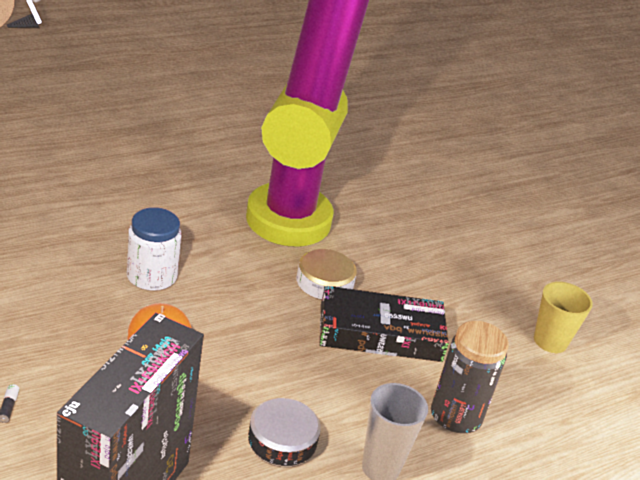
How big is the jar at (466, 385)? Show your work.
Physical size ≈ 14.6 cm
Opposite edges: (452, 430), (487, 323)
Size in the image = √((487 − 452)² + (430 − 323)²) = 113 px
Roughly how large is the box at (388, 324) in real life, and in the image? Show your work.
Physical size ≈ 17.5 cm
Opposite edges: (320, 315), (446, 332)
Size in the image = √((446 − 320)² + (332 − 315)²) = 127 px
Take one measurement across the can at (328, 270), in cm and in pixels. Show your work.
Physical size ≈ 8.8 cm
Opposite edges: (297, 282), (352, 262)
Size in the image = √((352 − 297)² + (282 − 262)²) = 59 px
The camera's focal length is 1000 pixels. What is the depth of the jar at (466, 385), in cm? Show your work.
Depth = focal length × physical size ÷ size in the image = 1000 × 14.6 ÷ 113 = 129.2 cm
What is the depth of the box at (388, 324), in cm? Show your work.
Depth = focal length × physical size ÷ size in the image = 1000 × 17.5 ÷ 127 = 137.8 cm
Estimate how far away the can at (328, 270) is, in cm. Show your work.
Depth = focal length × physical size ÷ size in the image = 1000 × 8.8 ÷ 59 = 149.2 cm
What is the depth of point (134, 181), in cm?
160.9
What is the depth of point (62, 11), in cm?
205.2
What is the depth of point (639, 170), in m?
1.90
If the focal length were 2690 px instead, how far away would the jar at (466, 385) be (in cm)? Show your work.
Depth = focal length × physical size ÷ size in the image = 2690 × 14.6 ÷ 113 = 347.6 cm
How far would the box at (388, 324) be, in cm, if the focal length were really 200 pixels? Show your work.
Depth = focal length × physical size ÷ size in the image = 200 × 17.5 ÷ 127 = 27.6 cm
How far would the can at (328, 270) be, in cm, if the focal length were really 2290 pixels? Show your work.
Depth = focal length × physical size ÷ size in the image = 2290 × 8.8 ÷ 59 = 341.6 cm
